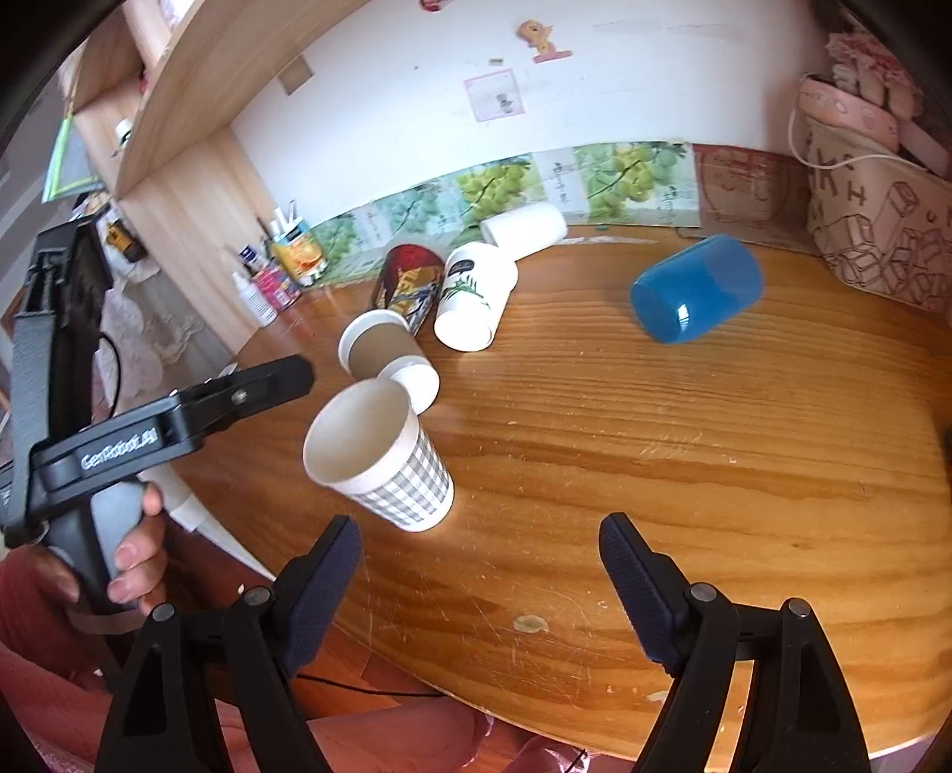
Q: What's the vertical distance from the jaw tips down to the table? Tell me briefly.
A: The tool tip's height over the table is 8.5 centimeters.
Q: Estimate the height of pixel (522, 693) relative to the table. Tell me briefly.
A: Pixel (522, 693) is 0.0 centimeters above the table.
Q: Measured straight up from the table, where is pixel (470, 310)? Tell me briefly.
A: Pixel (470, 310) is 4.6 centimeters above the table.
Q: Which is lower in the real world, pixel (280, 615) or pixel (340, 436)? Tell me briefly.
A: Of pixel (280, 615) and pixel (340, 436), pixel (340, 436) is lower.
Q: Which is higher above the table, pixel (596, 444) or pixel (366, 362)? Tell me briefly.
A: Of pixel (596, 444) and pixel (366, 362), pixel (366, 362) is higher.
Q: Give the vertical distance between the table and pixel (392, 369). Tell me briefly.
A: Measured up from the table, pixel (392, 369) is at 5.2 centimeters.
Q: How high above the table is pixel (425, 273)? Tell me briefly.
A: Pixel (425, 273) is 5.0 centimeters above the table.
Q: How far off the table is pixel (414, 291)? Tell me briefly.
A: Pixel (414, 291) is 4.6 centimeters above the table.
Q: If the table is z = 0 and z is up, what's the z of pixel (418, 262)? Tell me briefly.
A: Pixel (418, 262) is 6.3 centimeters above the table.
